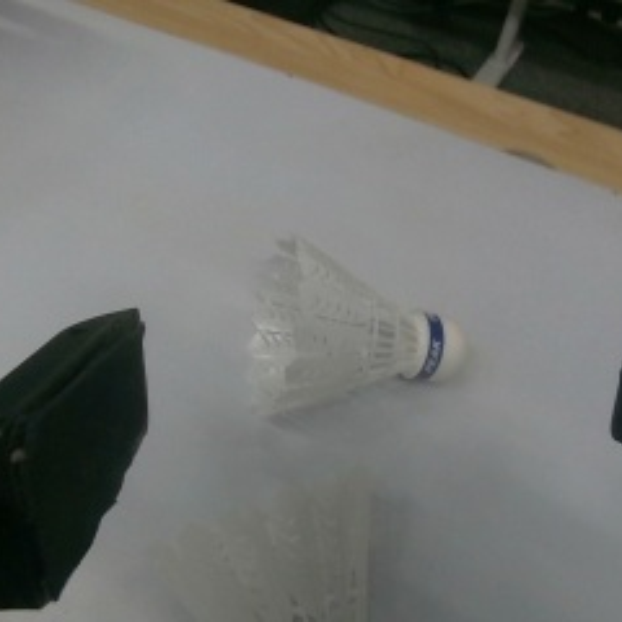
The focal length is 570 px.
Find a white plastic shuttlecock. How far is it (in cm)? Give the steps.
Pixel: (273, 566)
Opposite edges: (172, 546), (366, 546)
Span in pixels = 366 - 172 = 194 px
True span ~ 6.3 cm
Distance from the camera = focal length * true span / span in pixels = 570 * 6.3 / 194 = 18.5 cm
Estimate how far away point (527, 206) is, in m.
0.294
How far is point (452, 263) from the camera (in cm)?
26.4
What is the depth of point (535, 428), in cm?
21.6
